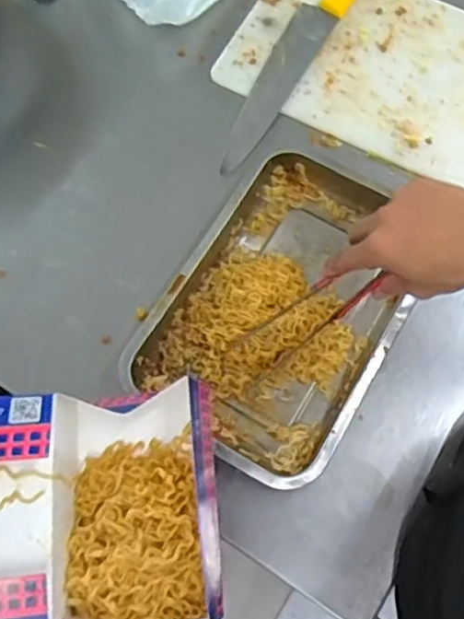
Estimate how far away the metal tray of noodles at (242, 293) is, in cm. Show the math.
Edge pixels: (385, 197), (216, 449)
Real span: about 30.3 cm
Span in pixels = sqrt((385 - 216)^2 + (449 - 197)^2) = 303 px
Focal length: about 660 px
Depth = focal length * real span / span in pixels = 660 * 30.3 / 303 = 66.0 cm
